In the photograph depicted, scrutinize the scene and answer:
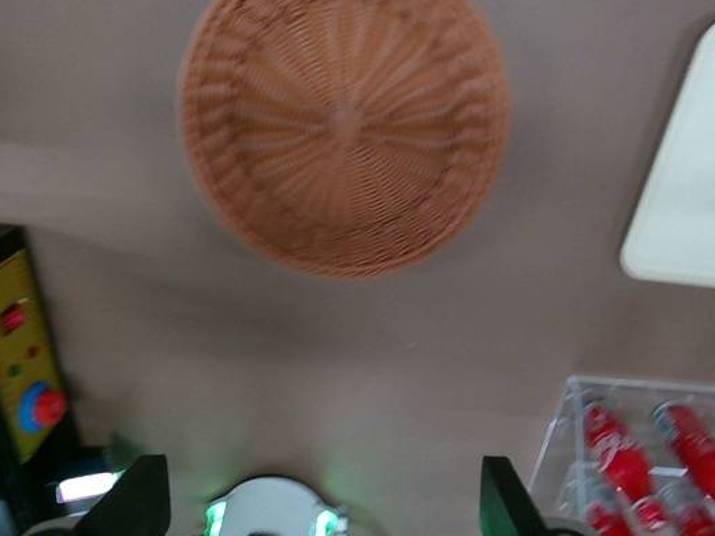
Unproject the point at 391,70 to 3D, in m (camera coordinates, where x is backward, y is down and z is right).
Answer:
(-0.503, -0.184, 0.032)

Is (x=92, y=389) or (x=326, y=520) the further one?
(x=326, y=520)

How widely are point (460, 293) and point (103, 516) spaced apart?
527mm

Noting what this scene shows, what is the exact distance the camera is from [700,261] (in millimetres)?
580

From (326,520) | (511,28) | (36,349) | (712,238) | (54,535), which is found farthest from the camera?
(326,520)

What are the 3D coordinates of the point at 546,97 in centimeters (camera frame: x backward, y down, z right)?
(-51.6, -16.4, 18.3)

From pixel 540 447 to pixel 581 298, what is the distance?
23.4 cm

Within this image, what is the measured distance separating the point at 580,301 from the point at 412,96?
306mm

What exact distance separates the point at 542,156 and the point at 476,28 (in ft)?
0.51

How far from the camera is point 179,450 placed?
730mm

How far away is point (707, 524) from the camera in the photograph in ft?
1.84

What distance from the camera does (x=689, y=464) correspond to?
59.4cm

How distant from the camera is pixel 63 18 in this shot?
50.1cm

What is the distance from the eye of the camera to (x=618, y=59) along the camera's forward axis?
0.50m

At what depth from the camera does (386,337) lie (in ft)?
2.10

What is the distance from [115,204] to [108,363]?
216 millimetres

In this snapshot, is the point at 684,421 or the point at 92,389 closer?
the point at 684,421

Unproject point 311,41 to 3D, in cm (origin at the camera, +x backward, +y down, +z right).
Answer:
(-49.5, -20.6, -4.2)

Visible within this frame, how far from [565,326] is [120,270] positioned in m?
0.52

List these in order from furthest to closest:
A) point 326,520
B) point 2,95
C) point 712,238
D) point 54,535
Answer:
1. point 326,520
2. point 712,238
3. point 2,95
4. point 54,535

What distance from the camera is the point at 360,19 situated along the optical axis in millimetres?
485

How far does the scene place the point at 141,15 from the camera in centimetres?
49.8

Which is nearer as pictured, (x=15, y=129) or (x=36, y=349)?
(x=15, y=129)
